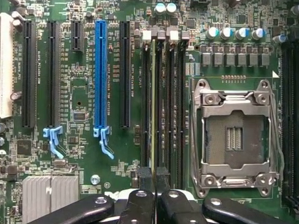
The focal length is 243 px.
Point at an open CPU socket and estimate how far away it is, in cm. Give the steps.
Pixel: (233, 135)
Edges: (234, 91), (234, 187)
Size in pixels = 187 - 91 = 96 px
Real size ~ 8.4 cm
Depth = focal length * real size / size in pixels = 243 * 8.4 / 96 = 21.3 cm
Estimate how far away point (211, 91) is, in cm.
21.1
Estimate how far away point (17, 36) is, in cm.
21.0
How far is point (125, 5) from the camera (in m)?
0.21
